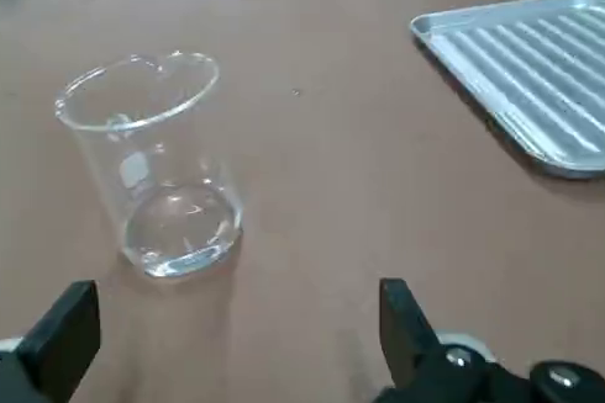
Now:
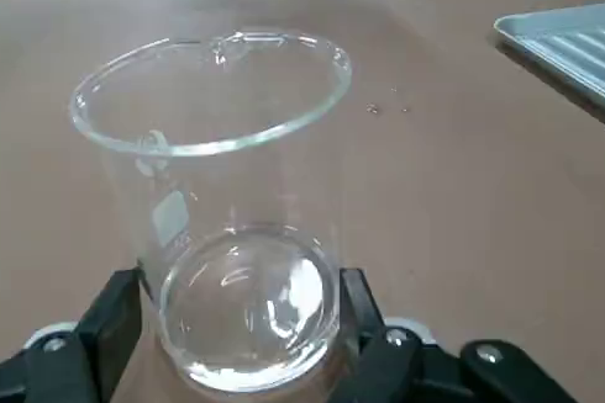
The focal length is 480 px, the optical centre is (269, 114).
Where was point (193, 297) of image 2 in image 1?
[147, 215]
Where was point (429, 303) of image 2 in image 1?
[295, 218]
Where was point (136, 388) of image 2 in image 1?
[108, 265]
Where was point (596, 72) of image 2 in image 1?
[476, 61]
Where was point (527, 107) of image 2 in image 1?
[413, 90]
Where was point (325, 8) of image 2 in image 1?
[289, 6]
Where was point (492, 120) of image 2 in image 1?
[383, 99]
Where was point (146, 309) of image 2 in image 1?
[118, 224]
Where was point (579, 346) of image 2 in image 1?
[375, 239]
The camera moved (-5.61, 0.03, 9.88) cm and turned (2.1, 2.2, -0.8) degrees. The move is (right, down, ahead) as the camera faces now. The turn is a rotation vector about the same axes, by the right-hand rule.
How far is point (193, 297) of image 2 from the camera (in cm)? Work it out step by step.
Same point in image 1: (147, 215)
Lens distortion: small
With the camera's turn undone = (147, 215) rotated by (-2.1, -2.2, 0.8) degrees = (124, 233)
Shift in x = 124 - 193 = -69 px
Pixels from centre = 124 - 269 = -145 px
Depth = (focal length * move right - pixels from centre * move ahead) / shift = (480 * (-5.61) - (-145) * 9.88) / (-69) = (-2692.8 - (-1432.6)) / (-69) = -1260.2 / (-69) = 18.3 cm
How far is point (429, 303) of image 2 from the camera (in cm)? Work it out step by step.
Same point in image 1: (295, 218)
Lens distortion: small
With the camera's turn undone = (295, 218) rotated by (-2.1, -2.2, 0.8) degrees = (275, 237)
Shift in x = 275 - 429 = -154 px
Pixels from centre = 275 - 269 = 6 px
Depth = (focal length * move right - pixels from centre * move ahead) / shift = (480 * (-5.61) - 6 * 9.88) / (-154) = (-2692.8 - 59.28) / (-154) = -2752.08 / (-154) = 17.9 cm
